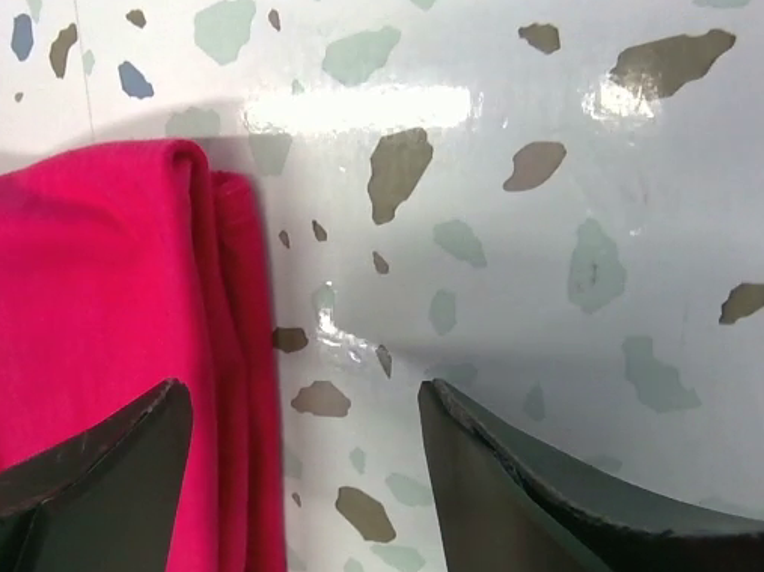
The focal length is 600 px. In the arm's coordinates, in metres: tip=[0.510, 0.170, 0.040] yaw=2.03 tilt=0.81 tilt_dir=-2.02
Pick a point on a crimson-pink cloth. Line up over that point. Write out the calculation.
Crimson-pink cloth: at (20, 301)
Going straight down, the gripper lands at: (348, 362)
Gap right in the image ~ -0.122 m
Gap up in the image ~ 0.007 m
Image right, in the arm's axes = (cos(yaw), sin(yaw)) = (cos(2.03), sin(2.03)) = (-0.443, 0.896)
Image up, in the arm's axes = (-sin(yaw), cos(yaw)) = (-0.896, -0.443)
Move = gap right * image right + gap up * image up = -0.122 * (-0.443, 0.896) + 0.007 * (-0.896, -0.443) = (0.048, -0.112) m
Target = tip + move = (0.510, 0.170) + (0.048, -0.112) = (0.558, 0.058) m
Length of the move = sqrt(0.048**2 + (-0.112)**2) = 0.122 m
Lined up to begin with (within 0.02 m)? 0.122 >= 0.02, so no
